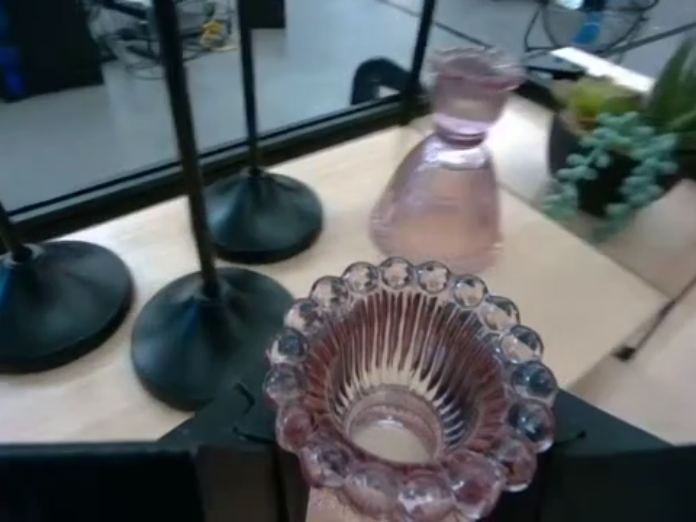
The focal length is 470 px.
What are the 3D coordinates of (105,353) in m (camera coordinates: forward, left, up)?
(0.200, 0.106, -0.040)

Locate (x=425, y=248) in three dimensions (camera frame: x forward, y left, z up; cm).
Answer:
(25.4, -4.1, 0.6)

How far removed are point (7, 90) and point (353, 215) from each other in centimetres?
243.6

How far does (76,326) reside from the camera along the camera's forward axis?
0.195m

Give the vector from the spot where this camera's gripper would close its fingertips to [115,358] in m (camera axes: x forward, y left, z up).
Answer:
(0.090, 0.108, -0.021)

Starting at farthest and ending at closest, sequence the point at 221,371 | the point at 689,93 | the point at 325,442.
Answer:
the point at 689,93
the point at 221,371
the point at 325,442

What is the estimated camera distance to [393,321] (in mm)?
85

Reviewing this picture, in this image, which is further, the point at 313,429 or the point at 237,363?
the point at 237,363

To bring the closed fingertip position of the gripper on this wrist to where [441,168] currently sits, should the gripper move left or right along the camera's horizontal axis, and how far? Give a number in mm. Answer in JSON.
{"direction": "right", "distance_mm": 40}

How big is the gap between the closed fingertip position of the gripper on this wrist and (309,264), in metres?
0.143

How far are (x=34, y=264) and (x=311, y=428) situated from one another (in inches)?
7.27

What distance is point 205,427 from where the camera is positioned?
6.1 centimetres

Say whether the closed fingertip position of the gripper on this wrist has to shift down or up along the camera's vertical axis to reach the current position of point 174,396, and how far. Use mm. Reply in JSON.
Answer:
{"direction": "down", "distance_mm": 32}

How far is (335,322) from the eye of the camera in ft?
0.258

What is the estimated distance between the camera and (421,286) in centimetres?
8.2

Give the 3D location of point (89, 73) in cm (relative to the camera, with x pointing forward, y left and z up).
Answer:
(223.2, 124.7, 90.5)

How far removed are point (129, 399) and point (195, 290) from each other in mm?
52

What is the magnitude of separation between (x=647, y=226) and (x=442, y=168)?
244 mm

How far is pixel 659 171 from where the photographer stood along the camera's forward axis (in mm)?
307

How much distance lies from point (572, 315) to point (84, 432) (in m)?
0.229

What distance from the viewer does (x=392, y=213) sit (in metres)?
0.261

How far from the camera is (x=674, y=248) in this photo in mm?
369

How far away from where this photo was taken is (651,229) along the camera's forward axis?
0.384 meters

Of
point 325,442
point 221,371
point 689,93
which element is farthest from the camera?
point 689,93

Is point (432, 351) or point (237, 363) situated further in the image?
point (237, 363)

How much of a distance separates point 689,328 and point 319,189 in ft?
0.867

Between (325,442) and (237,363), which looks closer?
(325,442)
